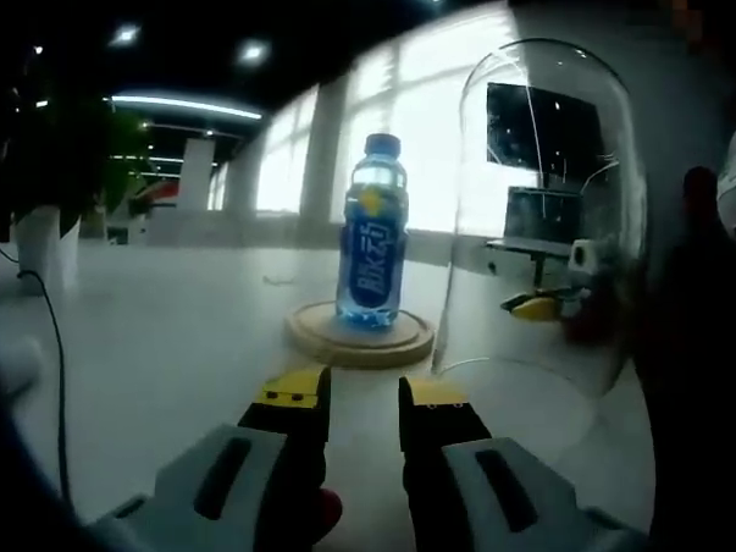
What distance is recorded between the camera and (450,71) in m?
1.31

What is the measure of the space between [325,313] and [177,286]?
326 mm

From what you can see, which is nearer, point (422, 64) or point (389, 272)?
point (389, 272)

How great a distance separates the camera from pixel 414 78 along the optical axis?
1531 millimetres

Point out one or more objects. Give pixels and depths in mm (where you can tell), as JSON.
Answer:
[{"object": "Mizone bottle", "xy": [372, 231], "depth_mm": 250}, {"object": "glass cover", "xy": [542, 210]}, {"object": "table", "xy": [161, 345], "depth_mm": 192}]

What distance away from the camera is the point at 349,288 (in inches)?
10.64

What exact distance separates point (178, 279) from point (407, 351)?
0.50m

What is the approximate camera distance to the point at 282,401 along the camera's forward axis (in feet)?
0.28

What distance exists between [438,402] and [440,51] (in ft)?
7.16

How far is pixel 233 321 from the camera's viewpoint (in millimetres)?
295

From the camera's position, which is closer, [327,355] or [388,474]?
[388,474]

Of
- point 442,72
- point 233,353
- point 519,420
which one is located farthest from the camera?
point 442,72

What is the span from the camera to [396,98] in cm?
167.6

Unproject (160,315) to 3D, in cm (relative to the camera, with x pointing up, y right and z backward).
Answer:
(-5.6, -27.4, -25.6)

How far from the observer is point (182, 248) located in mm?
868

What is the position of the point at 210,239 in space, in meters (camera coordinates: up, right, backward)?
(0.145, -0.675, -0.951)

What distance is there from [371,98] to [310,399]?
93.53 inches

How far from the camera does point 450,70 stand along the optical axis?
1303 millimetres
